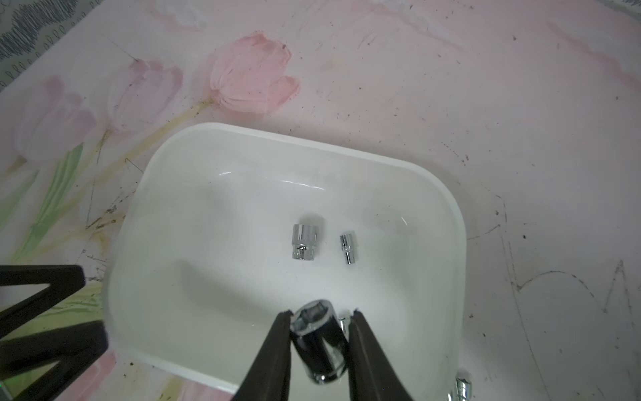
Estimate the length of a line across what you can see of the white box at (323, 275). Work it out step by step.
True size ≈ 25.0 cm
Edge pixels: (116, 237), (464, 302)
Size in the image = √((464 − 116)² + (302 − 237)²) = 354 px
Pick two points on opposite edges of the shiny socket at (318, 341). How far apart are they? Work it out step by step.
True size ≈ 1.8 cm
Edge pixels: (297, 351), (342, 332)
Size in the image = √((342 − 297)² + (351 − 332)²) = 49 px
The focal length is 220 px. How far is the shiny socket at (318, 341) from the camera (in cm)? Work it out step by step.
Distance = focal length × true size ÷ size in the image = 220 × 1.8 ÷ 49 = 8.1 cm
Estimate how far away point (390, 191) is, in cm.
20.3
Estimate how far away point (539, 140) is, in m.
0.239
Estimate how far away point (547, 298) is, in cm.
20.3
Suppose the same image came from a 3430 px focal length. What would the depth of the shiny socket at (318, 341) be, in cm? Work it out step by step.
Distance = focal length × true size ÷ size in the image = 3430 × 1.8 ÷ 49 = 126.0 cm
